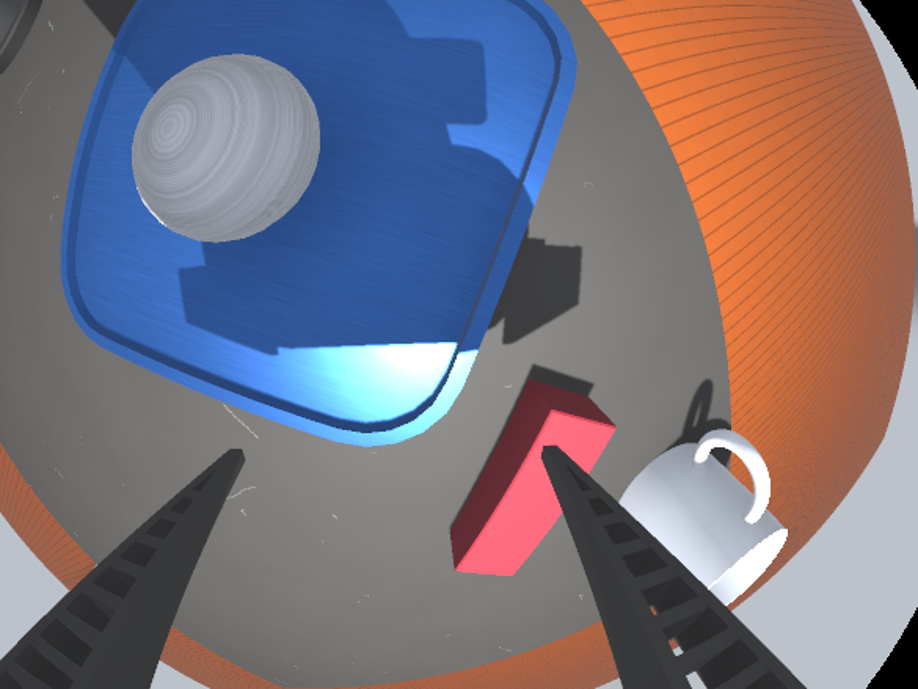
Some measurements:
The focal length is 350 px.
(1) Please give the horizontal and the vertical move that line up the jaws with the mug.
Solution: right by 16.9 centimeters, down by 6.4 centimeters
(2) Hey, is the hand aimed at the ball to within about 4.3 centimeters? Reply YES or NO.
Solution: NO
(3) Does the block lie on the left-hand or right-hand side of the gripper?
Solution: right
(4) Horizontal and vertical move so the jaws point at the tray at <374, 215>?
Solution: left by 0.8 centimeters, up by 6.9 centimeters
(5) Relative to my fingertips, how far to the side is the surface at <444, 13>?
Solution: right by 2.2 centimeters
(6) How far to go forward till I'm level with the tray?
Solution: 6.3 centimeters
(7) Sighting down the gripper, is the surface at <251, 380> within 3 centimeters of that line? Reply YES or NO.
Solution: NO
